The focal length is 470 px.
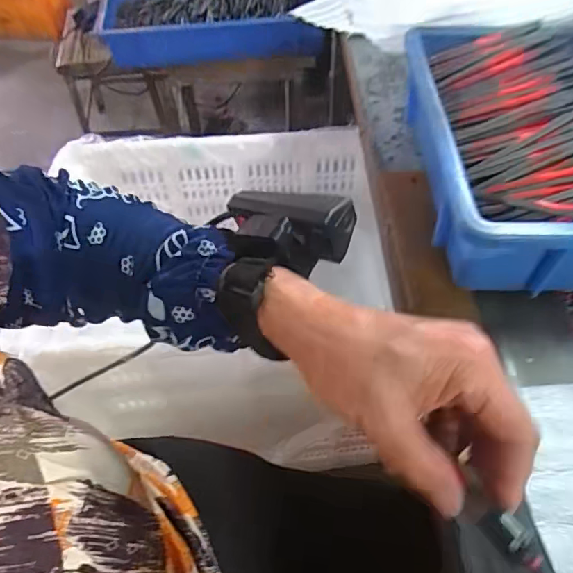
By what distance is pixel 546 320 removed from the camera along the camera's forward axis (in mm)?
335

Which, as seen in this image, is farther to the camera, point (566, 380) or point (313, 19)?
point (313, 19)

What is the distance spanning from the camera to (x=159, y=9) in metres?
1.051

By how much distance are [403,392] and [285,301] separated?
0.225ft

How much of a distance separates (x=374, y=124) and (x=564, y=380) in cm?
32.8

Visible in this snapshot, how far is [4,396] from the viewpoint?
0.746ft

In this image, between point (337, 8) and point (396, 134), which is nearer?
point (396, 134)

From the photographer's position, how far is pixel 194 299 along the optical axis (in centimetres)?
25.5

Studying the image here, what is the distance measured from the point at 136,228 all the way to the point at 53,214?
0.162ft

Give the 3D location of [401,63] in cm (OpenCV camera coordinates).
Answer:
(14.0, -26.8, 57.2)

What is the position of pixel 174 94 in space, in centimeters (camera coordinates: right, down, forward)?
(-34.7, -60.0, 152.0)

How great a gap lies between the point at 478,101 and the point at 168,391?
0.459 metres

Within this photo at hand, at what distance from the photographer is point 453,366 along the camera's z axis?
18.8 cm

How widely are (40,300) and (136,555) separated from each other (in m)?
0.163

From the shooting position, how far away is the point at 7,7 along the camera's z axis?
2.082 metres

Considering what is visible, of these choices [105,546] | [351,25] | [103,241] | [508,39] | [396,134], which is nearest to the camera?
[105,546]

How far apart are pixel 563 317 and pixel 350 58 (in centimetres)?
43.8

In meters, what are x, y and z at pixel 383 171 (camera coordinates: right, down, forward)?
(0.096, -0.112, 0.459)

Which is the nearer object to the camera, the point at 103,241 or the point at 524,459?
the point at 524,459

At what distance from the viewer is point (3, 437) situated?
0.214m

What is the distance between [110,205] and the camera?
0.998 ft

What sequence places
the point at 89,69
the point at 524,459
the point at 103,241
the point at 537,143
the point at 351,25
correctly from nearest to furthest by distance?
the point at 524,459
the point at 103,241
the point at 537,143
the point at 351,25
the point at 89,69

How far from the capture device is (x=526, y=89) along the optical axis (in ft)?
1.207
